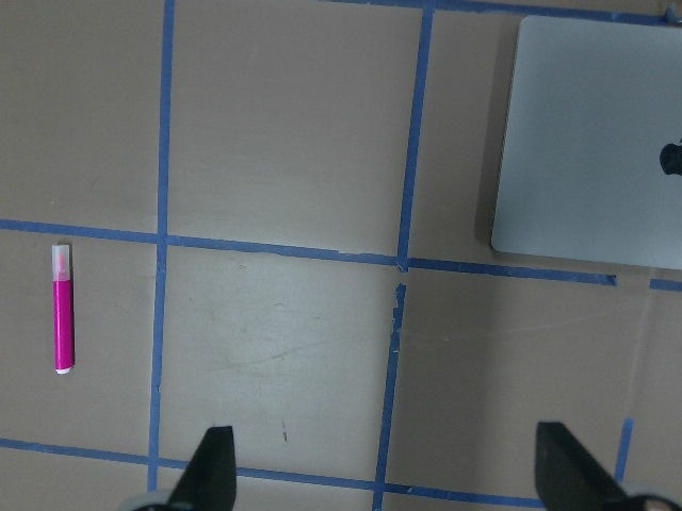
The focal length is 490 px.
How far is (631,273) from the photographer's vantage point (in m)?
0.474

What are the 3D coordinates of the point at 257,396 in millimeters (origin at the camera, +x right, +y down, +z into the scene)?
(-90, 144, 512)

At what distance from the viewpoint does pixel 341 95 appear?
0.466 meters

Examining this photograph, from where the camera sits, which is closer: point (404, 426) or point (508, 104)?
point (508, 104)

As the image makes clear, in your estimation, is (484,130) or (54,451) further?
(54,451)

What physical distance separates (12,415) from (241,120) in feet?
1.317

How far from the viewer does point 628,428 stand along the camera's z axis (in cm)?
49.5

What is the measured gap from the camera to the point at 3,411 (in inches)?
20.84

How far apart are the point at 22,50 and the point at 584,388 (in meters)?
0.642

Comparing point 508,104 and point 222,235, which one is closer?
point 508,104

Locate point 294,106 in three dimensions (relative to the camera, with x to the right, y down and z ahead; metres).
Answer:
(-0.047, -0.143, 0.470)

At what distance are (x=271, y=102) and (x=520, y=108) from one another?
0.232 meters

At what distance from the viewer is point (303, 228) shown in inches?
19.13

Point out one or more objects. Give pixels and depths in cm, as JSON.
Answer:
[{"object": "pen", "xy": [64, 309], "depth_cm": 50.2}]

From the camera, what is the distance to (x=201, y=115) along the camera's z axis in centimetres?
47.6

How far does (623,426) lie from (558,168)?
10.54 inches

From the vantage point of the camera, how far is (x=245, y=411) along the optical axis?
51.5 centimetres

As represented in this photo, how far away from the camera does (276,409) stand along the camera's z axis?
1.682ft
